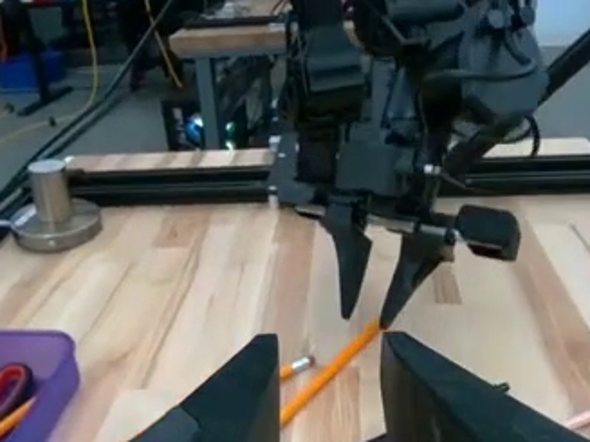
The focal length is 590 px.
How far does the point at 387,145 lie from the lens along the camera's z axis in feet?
1.382

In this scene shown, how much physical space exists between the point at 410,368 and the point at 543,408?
1.138 ft

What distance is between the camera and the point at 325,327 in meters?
0.477

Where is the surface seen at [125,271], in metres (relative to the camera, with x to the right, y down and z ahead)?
(-0.169, 0.050, 0.575)

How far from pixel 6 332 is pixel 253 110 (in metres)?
2.512

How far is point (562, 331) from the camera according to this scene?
455 millimetres

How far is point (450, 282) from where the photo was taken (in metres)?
0.525

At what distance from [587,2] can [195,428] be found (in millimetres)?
4397

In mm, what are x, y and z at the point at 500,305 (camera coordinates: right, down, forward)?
(172, 71, 490)

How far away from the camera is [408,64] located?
1.412ft

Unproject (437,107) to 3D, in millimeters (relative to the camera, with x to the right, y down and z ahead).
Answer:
(98, -78, 413)

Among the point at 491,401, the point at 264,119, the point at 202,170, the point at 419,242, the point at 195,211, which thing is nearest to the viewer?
the point at 491,401

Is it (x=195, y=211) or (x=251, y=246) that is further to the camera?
(x=195, y=211)

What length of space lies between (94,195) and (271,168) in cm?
22.3

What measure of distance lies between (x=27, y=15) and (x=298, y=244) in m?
4.012

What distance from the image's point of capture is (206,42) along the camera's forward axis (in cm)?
193.0

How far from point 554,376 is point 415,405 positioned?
375 mm

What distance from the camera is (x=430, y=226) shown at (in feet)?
1.413

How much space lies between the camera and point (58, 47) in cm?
412.8

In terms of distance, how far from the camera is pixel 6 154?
11.132ft

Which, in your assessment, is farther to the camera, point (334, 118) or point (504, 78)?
point (334, 118)

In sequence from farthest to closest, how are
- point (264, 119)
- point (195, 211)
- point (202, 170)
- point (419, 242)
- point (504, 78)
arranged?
point (264, 119), point (202, 170), point (195, 211), point (419, 242), point (504, 78)
